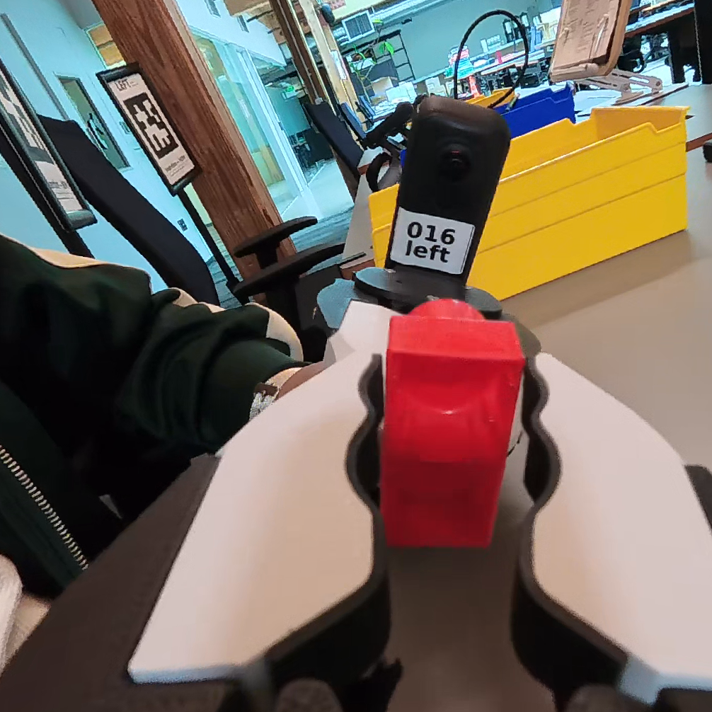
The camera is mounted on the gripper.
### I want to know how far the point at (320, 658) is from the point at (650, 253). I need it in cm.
49.6 centimeters.

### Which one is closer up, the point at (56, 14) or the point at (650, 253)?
The point at (650, 253).

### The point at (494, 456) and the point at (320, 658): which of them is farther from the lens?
The point at (494, 456).

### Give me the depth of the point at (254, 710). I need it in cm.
6.5 centimeters.

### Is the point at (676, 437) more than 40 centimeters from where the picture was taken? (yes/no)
No.

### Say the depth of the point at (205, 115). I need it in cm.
185.7 centimeters.

